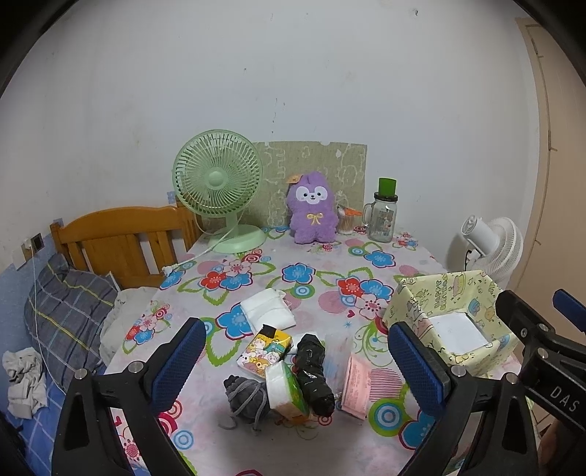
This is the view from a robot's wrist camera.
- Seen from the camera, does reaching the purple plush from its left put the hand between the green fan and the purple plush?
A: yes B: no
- A
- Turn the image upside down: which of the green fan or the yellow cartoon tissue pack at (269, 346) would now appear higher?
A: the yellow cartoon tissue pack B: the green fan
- A
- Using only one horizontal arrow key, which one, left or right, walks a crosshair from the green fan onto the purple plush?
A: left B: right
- B
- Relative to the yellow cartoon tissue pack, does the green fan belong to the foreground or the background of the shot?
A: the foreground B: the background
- B
